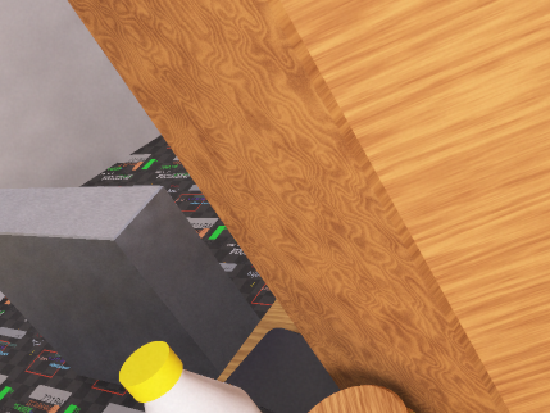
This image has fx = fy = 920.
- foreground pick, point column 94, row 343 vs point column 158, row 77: Point column 158, row 77
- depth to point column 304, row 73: 322 mm
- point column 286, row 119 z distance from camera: 356 mm
